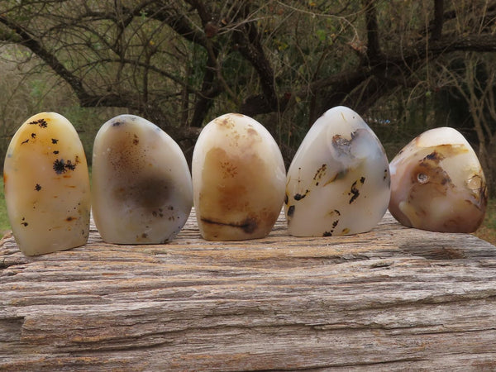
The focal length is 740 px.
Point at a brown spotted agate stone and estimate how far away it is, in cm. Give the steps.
Location: (46, 185)
Edges: (43, 112), (50, 251)
Apparent size = sqrt((50 - 43)**2 + (251 - 112)**2) = 139 px
Real size ~ 7.9 cm
Distance = focal length * real size / apparent size = 740 * 7.9 / 139 = 42.1 cm
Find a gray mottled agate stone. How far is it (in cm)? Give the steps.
Location: (138, 183)
Edges: (126, 115), (150, 242)
Apparent size = sqrt((150 - 126)**2 + (242 - 115)**2) = 129 px
Real size ~ 7.6 cm
Distance = focal length * real size / apparent size = 740 * 7.6 / 129 = 43.6 cm
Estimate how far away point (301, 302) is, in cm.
38.4
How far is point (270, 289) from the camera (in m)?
0.390
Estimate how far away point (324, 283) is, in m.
0.398
